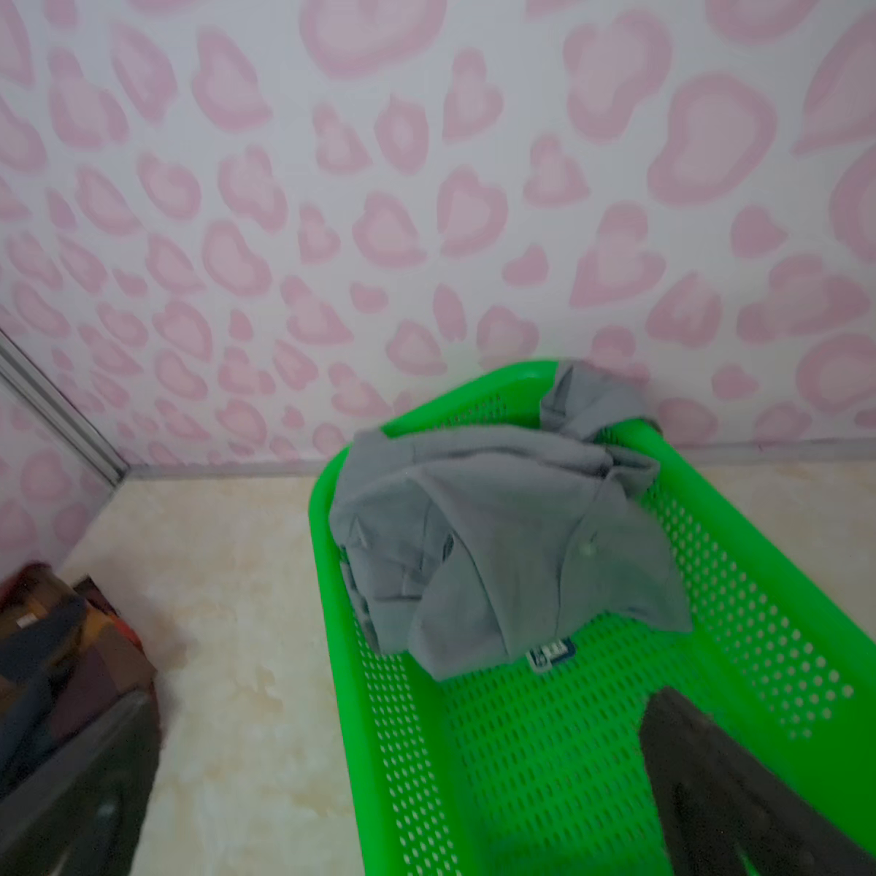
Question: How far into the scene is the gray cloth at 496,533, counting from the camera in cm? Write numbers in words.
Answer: Thirty-two centimetres.

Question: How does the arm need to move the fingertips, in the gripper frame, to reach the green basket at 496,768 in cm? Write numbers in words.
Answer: Seven centimetres to the right, twenty-five centimetres down, fourteen centimetres forward.

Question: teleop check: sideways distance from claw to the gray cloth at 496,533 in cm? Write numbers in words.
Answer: Seven centimetres to the right.

